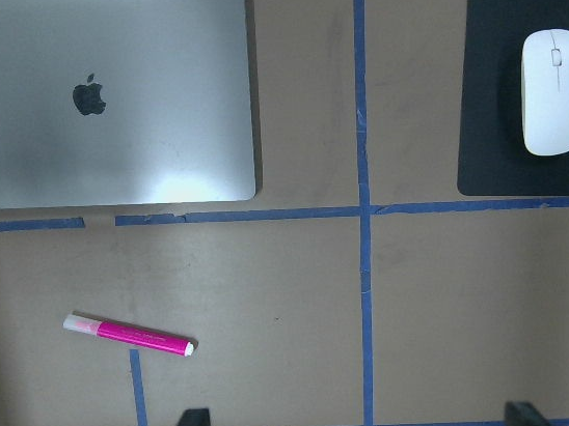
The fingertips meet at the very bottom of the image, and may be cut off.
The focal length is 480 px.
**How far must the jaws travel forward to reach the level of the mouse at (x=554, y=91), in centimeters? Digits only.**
29.0

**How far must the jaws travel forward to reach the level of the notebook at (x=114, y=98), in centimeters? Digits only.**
31.1

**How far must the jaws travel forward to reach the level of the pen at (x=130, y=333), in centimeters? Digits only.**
33.4

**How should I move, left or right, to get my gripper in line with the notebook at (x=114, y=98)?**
left

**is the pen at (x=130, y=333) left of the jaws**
Yes.

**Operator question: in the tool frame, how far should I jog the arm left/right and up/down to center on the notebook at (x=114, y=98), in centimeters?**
left 20.6 / up 16.6

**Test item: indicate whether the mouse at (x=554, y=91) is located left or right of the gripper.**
right

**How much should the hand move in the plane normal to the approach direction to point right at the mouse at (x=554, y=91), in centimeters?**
right 20.1 / up 16.9

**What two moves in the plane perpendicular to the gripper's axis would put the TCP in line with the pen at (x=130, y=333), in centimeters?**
left 20.9 / down 6.7

